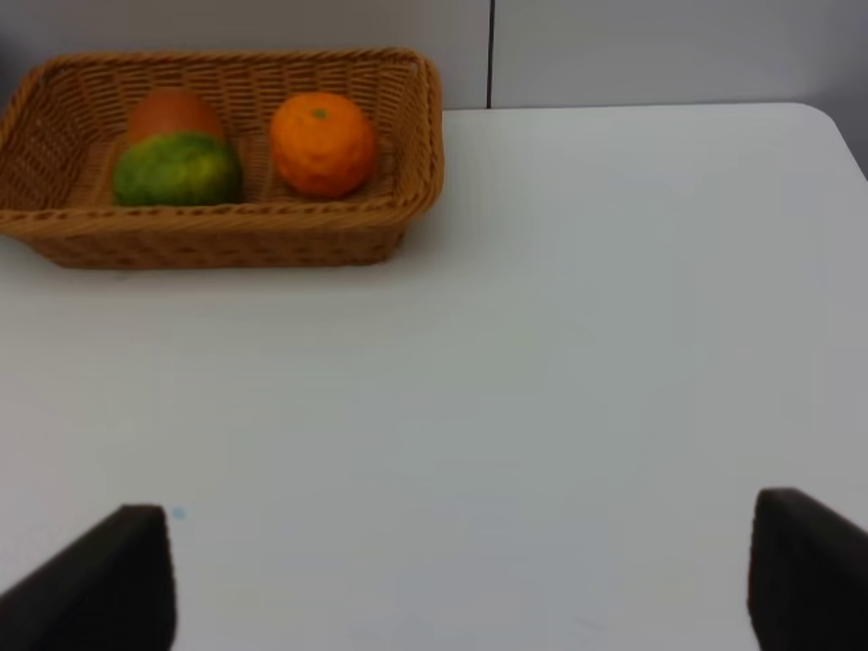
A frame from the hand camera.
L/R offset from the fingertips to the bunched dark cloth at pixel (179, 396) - Can't see any bunched dark cloth.
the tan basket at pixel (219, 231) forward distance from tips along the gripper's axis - 36.8 cm.
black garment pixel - Not in the image.
